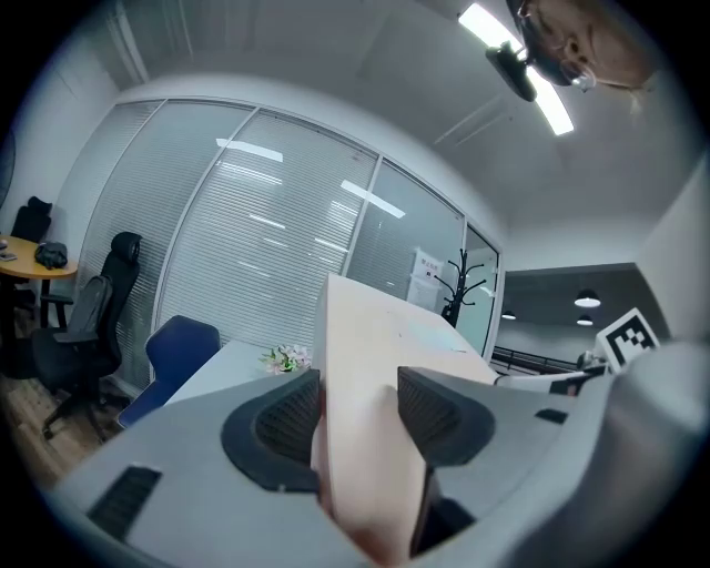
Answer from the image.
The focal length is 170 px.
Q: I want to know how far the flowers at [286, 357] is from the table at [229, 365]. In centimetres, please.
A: 28.2 cm
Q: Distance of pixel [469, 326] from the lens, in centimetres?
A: The depth is 158.9 cm.
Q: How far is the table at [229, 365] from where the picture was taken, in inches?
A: 21.3 in from the camera.
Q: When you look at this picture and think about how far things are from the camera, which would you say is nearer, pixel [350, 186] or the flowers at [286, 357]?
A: The flowers at [286, 357] is closer.
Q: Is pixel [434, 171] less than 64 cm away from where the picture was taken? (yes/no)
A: no
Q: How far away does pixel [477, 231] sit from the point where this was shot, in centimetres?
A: Looks like 164.1 cm.
